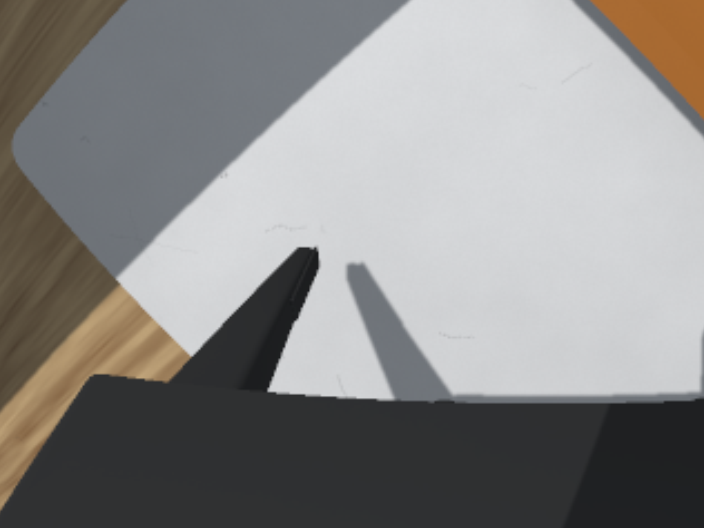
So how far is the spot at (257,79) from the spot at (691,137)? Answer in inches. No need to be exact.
4 inches

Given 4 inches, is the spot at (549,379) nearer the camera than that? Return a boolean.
false

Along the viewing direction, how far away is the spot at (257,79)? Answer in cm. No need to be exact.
17 centimetres

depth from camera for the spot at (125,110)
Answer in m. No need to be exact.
0.18 metres

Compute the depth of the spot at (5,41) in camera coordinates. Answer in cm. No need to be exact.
18 centimetres

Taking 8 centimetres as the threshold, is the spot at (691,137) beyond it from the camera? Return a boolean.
true

